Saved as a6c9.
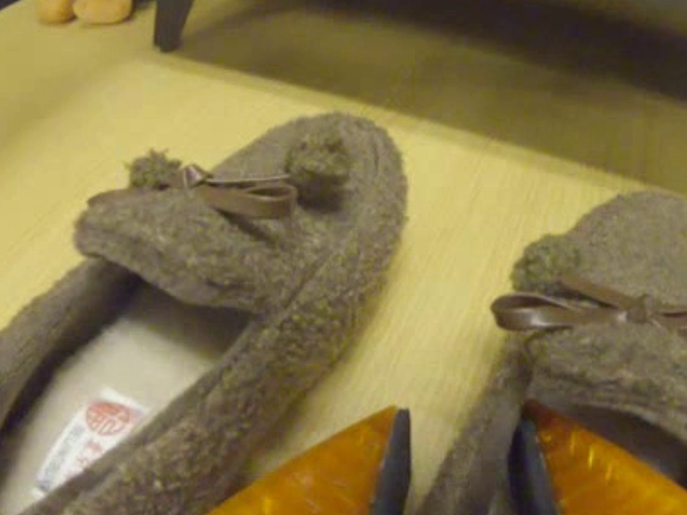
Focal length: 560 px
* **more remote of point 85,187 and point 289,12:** point 289,12
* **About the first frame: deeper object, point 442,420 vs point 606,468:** point 442,420
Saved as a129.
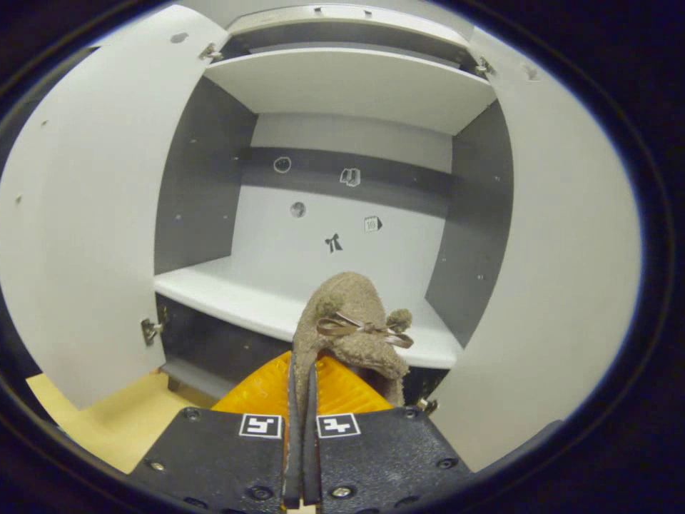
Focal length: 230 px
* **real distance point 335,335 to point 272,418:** 0.08 metres
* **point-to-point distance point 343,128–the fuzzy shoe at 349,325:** 0.52 metres
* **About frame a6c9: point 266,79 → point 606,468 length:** 0.31 metres
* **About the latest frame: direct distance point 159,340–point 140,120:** 0.43 metres
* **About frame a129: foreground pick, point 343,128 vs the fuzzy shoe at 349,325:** the fuzzy shoe at 349,325
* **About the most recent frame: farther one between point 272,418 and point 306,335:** point 306,335
